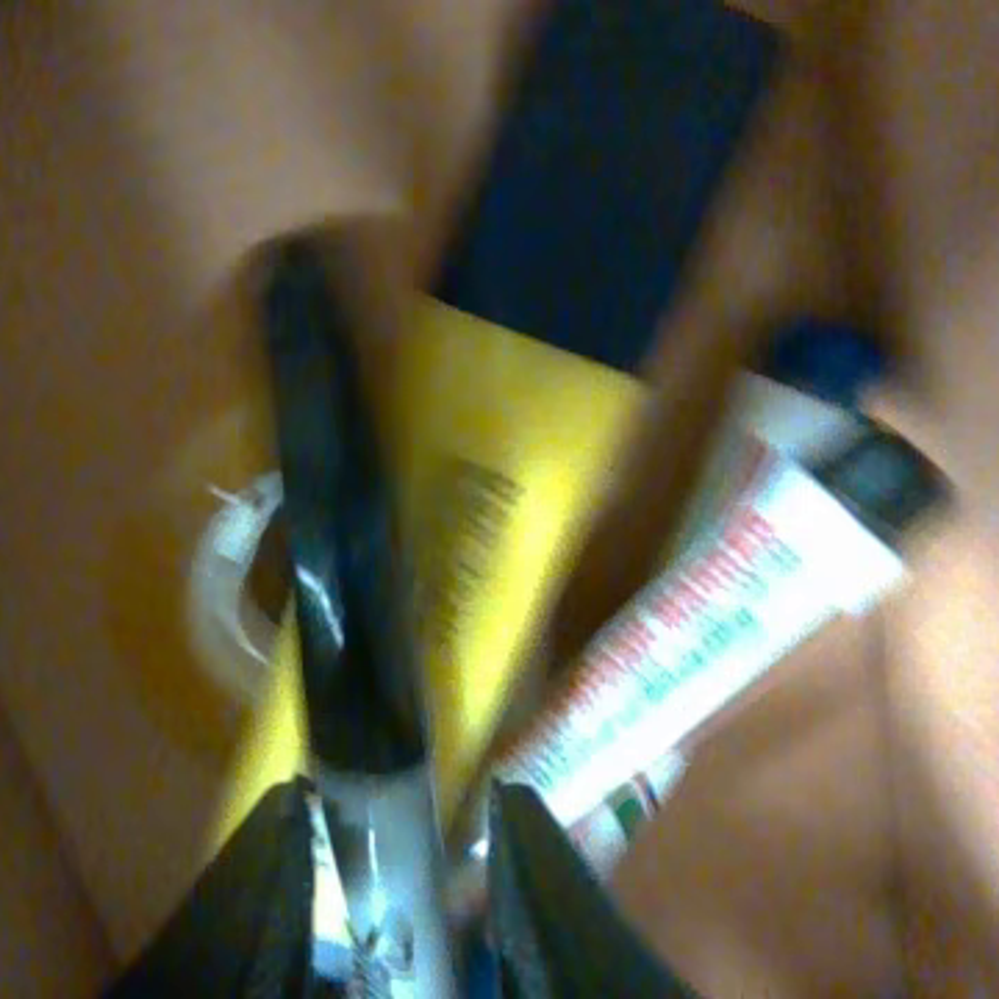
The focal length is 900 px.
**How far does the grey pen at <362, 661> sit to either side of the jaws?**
0.4 centimetres left

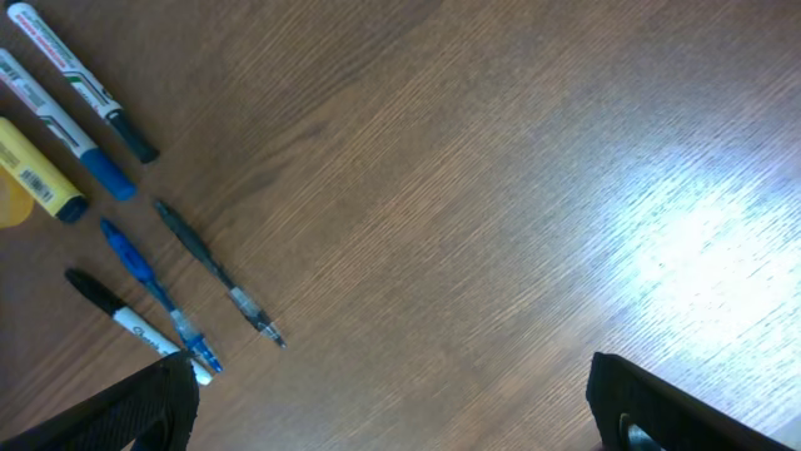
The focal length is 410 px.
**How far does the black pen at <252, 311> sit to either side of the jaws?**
11.0 centimetres left

